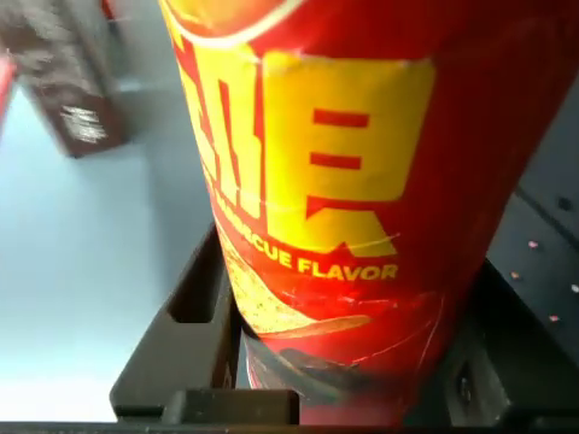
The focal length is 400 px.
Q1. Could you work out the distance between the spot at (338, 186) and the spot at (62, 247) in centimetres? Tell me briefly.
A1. 26.9 cm or so.

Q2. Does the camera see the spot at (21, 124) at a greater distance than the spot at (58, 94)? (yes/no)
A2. yes

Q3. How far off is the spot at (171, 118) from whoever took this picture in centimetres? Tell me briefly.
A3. Roughly 35.2 cm from the viewpoint.

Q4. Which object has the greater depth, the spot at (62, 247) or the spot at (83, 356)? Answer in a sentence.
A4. That's the spot at (62, 247).

